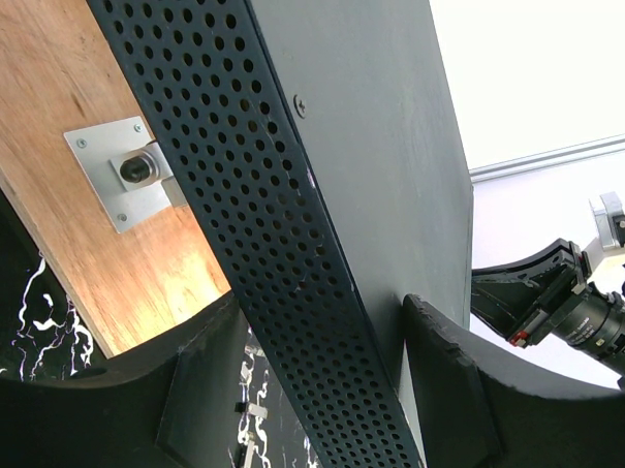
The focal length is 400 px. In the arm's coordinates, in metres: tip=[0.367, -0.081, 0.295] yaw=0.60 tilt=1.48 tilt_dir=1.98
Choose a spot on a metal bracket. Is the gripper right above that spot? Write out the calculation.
Metal bracket: pixel (101, 147)
Spot straight below the gripper: (326, 303)
Offset right in the picture: about 0.045 m (measured parallel to the ground, though from here the point appears left of the landing spot)
Offset up in the picture: about 0.218 m
Picture right, in the arm's axes = (cos(yaw), sin(yaw)) = (cos(0.60), sin(0.60)) = (0.825, 0.565)
Picture up, in the arm's axes = (-sin(yaw), cos(yaw)) = (-0.565, 0.825)
Move = offset right * picture right + offset up * picture up = 0.045 * (0.825, 0.565) + 0.218 * (-0.565, 0.825) = (-0.086, 0.205) m
New position = tip + move = (0.367, -0.081) + (-0.086, 0.205) = (0.281, 0.124) m
Distance to move = sqrt((-0.086)^2 + 0.205^2) = 0.222 m
Lined up (within 0.02 m)? 0.222 >= 0.02, so no
